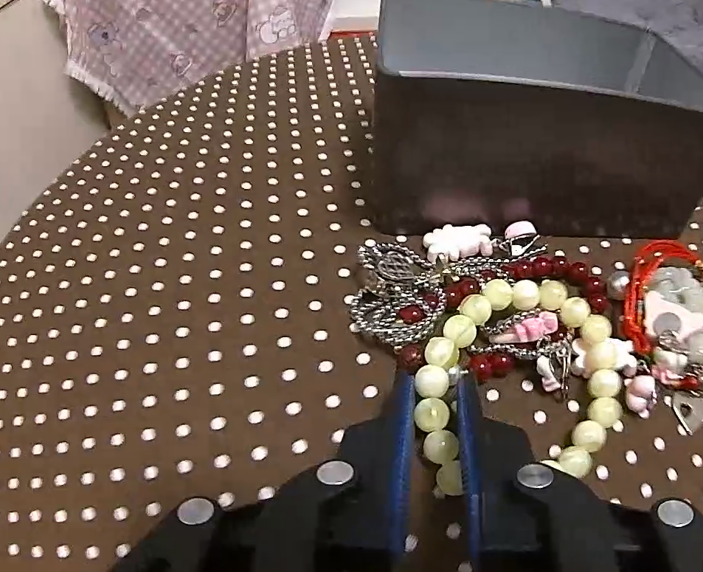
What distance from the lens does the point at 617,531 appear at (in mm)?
60

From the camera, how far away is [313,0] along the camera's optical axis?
3.466ft

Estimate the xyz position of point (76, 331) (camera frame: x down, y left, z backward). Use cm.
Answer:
(1.8, 10.8, -15.3)

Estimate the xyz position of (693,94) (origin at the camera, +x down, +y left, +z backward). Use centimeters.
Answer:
(-8.8, -14.9, -14.8)

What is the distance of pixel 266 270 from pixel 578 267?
0.376 ft

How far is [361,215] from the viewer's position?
0.18m

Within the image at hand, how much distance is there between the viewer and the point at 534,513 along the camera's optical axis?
0.07 meters

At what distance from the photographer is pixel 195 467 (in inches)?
4.74

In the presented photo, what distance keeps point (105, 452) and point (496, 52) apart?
23.6cm

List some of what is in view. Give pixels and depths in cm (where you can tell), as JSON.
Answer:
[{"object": "round dotted table", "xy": [139, 336], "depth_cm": 14.9}, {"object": "pink checked cloth", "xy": [190, 11], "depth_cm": 74.2}, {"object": "dark red bead bracelet", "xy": [552, 268]}, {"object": "jade pendant", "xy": [684, 306], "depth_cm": 13.2}, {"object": "pale green bead bracelet", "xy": [581, 314]}, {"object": "open grey box", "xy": [537, 166], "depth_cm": 14.5}]

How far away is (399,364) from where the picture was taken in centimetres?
13.7

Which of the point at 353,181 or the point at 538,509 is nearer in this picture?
the point at 538,509

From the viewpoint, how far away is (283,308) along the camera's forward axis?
0.15m

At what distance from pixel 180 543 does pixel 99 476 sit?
0.08m

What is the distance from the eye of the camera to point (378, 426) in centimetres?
9.7

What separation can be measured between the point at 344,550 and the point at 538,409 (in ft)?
0.28

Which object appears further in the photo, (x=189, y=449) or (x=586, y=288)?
(x=586, y=288)

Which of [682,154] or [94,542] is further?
[682,154]
